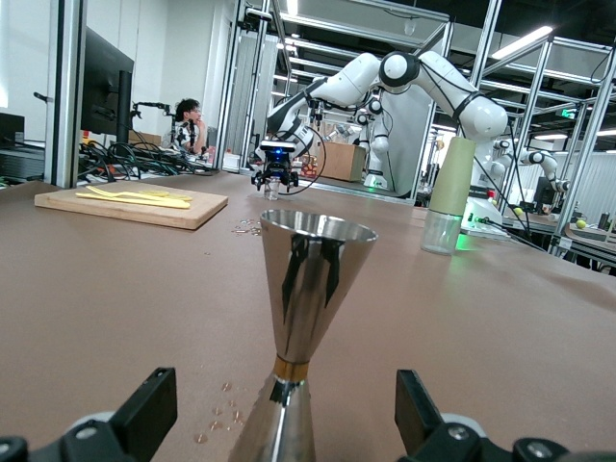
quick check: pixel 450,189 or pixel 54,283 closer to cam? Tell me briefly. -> Pixel 54,283 is nearer.
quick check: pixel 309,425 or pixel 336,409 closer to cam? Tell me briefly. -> Pixel 309,425 is nearer.
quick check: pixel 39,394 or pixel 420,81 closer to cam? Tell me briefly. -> Pixel 39,394 is nearer.
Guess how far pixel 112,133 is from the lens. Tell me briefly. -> That's 1384 millimeters.
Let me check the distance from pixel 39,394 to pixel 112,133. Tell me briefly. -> Somewhere around 1421 millimeters.
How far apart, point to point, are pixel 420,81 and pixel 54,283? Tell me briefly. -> Roughly 1068 millimeters.
